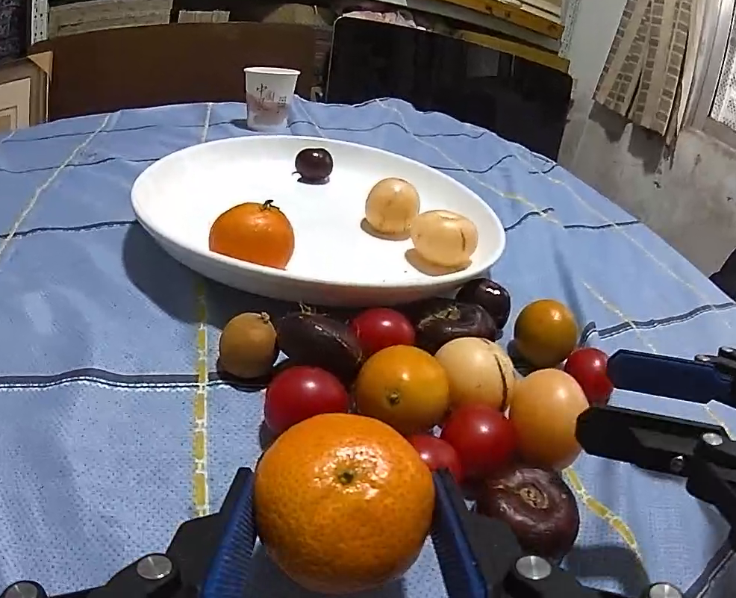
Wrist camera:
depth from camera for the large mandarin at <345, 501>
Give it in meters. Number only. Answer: 0.092
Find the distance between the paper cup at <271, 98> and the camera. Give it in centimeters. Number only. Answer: 54.6
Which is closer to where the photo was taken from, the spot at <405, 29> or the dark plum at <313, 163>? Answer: dark plum at <313, 163>
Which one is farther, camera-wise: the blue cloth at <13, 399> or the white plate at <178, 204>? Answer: white plate
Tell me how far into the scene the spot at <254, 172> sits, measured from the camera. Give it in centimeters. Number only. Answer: 37.8
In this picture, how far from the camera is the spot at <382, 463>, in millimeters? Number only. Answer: 100
